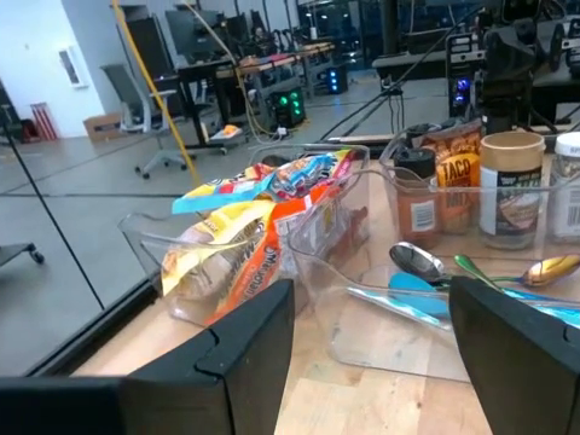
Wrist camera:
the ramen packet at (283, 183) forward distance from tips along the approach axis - 26 centimeters
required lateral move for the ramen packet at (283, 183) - left
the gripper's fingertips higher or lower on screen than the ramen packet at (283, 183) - lower
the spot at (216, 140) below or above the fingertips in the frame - above
